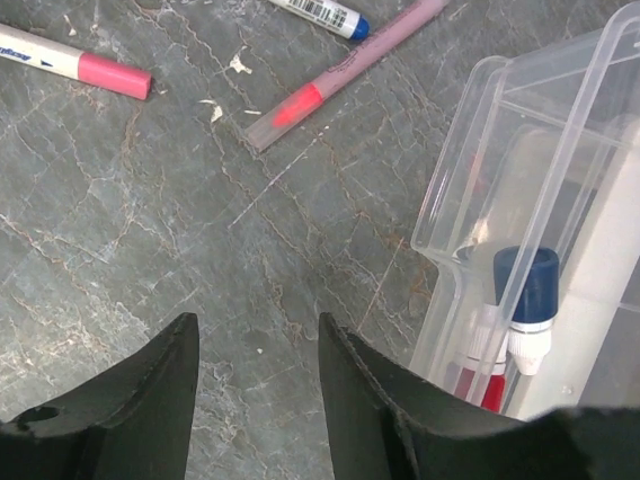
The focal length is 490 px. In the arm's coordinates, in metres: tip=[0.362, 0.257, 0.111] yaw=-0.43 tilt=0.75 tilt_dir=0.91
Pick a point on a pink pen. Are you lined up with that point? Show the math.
Pink pen: at (307, 98)
Going straight down, the gripper lands at: (220, 267)
Error right in the image ≈ 0.041 m
Error up in the image ≈ 0.081 m
Image right, in the arm's axes = (cos(yaw), sin(yaw)) = (cos(-0.43), sin(-0.43)) = (0.909, -0.417)
Image up, in the arm's axes = (-sin(yaw), cos(yaw)) = (0.417, 0.909)
Move = error right * image right + error up * image up = 0.041 * (0.909, -0.417) + 0.081 * (0.417, 0.909) = (0.071, 0.057) m
Target = tip + move = (0.362, 0.257) + (0.071, 0.057) = (0.433, 0.314) m
Distance to move = sqrt(0.071^2 + 0.057^2) = 0.091 m
Lined up (within 0.02 m)? 0.091 >= 0.02, so no
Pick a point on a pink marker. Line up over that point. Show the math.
Pink marker: at (58, 56)
Going straight down, the gripper lands at: (220, 267)
Error right in the image ≈ -0.069 m
Error up in the image ≈ 0.096 m
Image right, in the arm's axes = (cos(yaw), sin(yaw)) = (cos(-0.43), sin(-0.43)) = (0.909, -0.417)
Image up, in the arm's axes = (-sin(yaw), cos(yaw)) = (0.417, 0.909)
Move = error right * image right + error up * image up = -0.069 * (0.909, -0.417) + 0.096 * (0.417, 0.909) = (-0.023, 0.116) m
Target = tip + move = (0.362, 0.257) + (-0.023, 0.116) = (0.339, 0.373) m
Distance to move = sqrt((-0.023)^2 + 0.116^2) = 0.118 m
Lined up before the move (within 0.02 m)? 0.118 >= 0.02, so no
